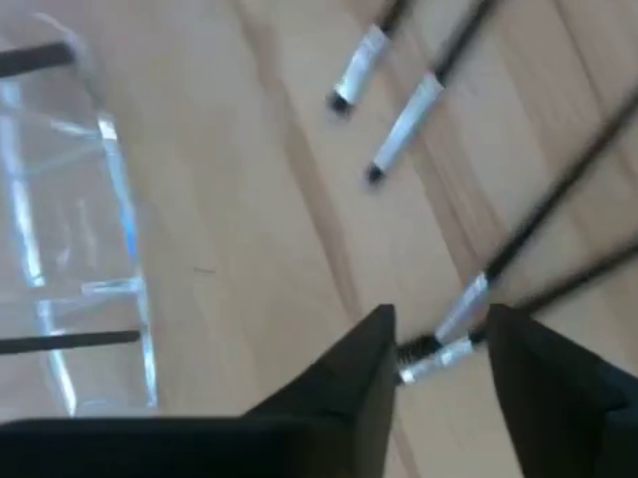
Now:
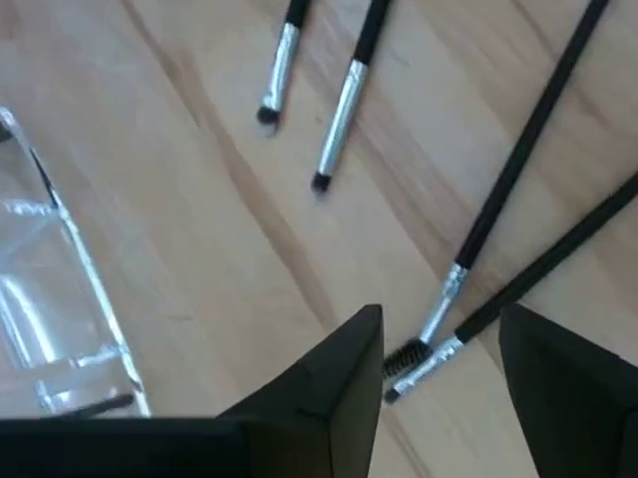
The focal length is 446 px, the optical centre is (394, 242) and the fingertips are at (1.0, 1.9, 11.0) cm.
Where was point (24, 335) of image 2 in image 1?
[36, 252]
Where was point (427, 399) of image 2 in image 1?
[428, 391]
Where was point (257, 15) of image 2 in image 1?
[345, 12]
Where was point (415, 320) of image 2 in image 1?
[433, 316]
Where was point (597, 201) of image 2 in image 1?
[613, 248]
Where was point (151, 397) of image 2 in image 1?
[157, 339]
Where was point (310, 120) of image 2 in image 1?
[376, 117]
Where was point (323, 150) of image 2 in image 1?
[381, 146]
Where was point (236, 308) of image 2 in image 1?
[263, 272]
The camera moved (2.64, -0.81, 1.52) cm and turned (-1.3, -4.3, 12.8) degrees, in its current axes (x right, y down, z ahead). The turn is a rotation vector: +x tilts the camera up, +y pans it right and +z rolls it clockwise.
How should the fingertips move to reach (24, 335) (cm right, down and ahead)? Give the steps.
Match in image 1: (36, 252)
Lens distortion: small
With the camera's turn undone = (36, 252) rotated by (1.3, 4.3, -12.8) degrees = (98, 313)
Parallax in x = 98 - 24 = 74 px
Pixels from centre = 98 - 394 = -296 px
Depth = (focal length · move right - pixels from centre · move ahead) / parallax = (446 · 2.64 - (-296) · 1.52) / 74 = (1177.44 - (-449.92)) / 74 = 1627.36 / 74 = 22.0 cm
Right of the camera ≈ -18.6 cm
Down from the camera ≈ 4.7 cm
Offset = (right, down, depth) - fingertips = (-18.6, 4.7, 22.0) - (1.0, 1.9, 11.0) = (-19.6, 2.8, 11.0) cm
Between the fingers? no
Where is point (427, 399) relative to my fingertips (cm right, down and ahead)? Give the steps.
Match in image 1: (428, 391)
Lens distortion: small
With the camera's turn undone = (428, 391) rotated by (1.3, 4.3, -12.8) degrees = (493, 367)
Parallax in x = 493 - 427 = 66 px
Pixels from centre = 493 - 394 = 99 px
Depth = (focal length · move right - pixels from centre · move ahead) / parallax = (446 · 2.64 - 99 · 1.52) / 66 = (1177.44 - 150.48) / 66 = 1026.96 / 66 = 15.6 cm
Right of the camera = (x - centre x) · depth / focal length = (427 - 394) · 15.6 / 446 = 1.2 cm
Down from the camera = (y - centre y) · depth / focal length = (399 - 242) · 15.6 / 446 = 5.5 cm
Offset = (right, down, depth) - fingertips = (1.2, 5.5, 15.6) - (1.0, 1.9, 11.0) = (0.2, 3.6, 4.6) cm
Between the fingers? no
